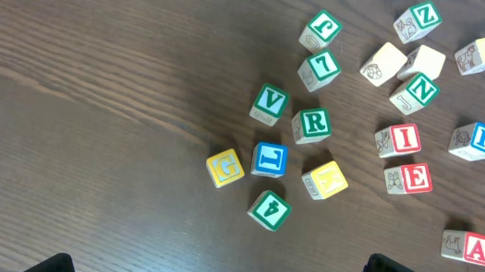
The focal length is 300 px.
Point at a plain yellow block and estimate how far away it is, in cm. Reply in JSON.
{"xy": [224, 165], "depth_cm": 30.0}
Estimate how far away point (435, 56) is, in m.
0.327
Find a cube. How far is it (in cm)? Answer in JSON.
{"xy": [271, 210], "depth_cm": 29.6}
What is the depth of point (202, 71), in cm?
34.6
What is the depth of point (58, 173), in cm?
32.1
